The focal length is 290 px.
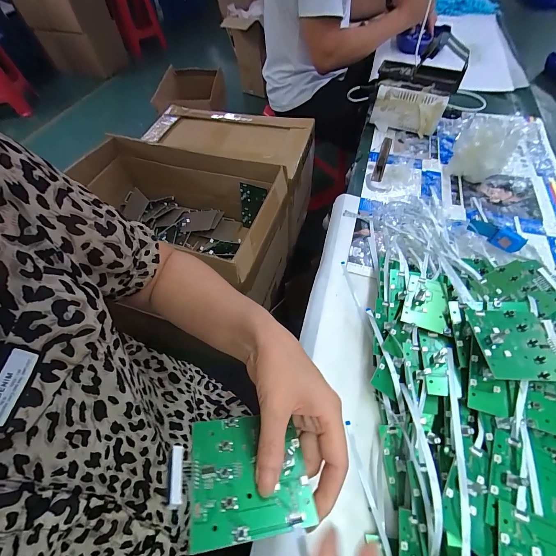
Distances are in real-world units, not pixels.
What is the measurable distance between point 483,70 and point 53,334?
1224mm

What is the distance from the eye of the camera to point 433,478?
0.26 meters

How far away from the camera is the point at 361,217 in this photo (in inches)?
20.24

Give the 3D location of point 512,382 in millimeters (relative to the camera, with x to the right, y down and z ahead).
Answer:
(231, 103, 285)

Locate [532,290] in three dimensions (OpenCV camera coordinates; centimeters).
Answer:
(32.5, 1.6, 37.1)

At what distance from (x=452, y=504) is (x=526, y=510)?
0.06 metres

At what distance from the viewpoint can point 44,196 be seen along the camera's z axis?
0.21 metres

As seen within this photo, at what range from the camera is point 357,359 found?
1.211 ft

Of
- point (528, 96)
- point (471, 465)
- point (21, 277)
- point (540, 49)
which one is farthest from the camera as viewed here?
point (540, 49)

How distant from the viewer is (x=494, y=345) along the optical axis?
0.953ft

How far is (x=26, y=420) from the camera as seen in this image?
18.5 centimetres

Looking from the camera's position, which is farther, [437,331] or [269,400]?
[437,331]

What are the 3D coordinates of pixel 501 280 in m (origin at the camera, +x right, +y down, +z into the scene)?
(0.287, 0.003, 0.372)

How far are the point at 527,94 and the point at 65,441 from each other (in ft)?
3.81

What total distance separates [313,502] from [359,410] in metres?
0.16

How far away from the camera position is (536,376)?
0.901 ft

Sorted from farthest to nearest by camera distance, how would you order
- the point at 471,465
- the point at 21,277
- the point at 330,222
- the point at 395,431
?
1. the point at 330,222
2. the point at 395,431
3. the point at 471,465
4. the point at 21,277

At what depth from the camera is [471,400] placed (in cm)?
28.9

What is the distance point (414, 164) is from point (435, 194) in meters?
0.09

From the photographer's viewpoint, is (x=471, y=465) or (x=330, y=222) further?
(x=330, y=222)

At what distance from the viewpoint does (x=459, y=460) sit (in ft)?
0.85

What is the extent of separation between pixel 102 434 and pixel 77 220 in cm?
17.8

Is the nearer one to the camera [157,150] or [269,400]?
[269,400]
